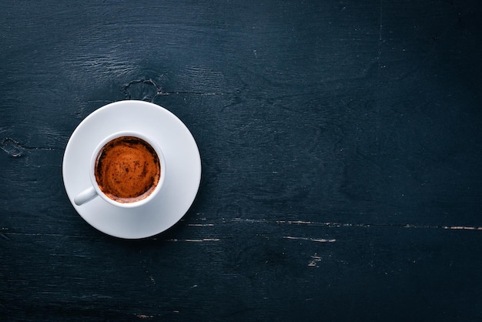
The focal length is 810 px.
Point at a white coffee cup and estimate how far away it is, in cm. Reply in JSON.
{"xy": [95, 186], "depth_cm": 73.7}
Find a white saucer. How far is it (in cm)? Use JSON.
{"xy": [175, 168], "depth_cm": 78.1}
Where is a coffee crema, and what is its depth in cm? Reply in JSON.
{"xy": [127, 169], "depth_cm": 77.3}
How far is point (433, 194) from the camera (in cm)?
81.7
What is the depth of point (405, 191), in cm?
81.6
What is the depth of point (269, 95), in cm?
81.2
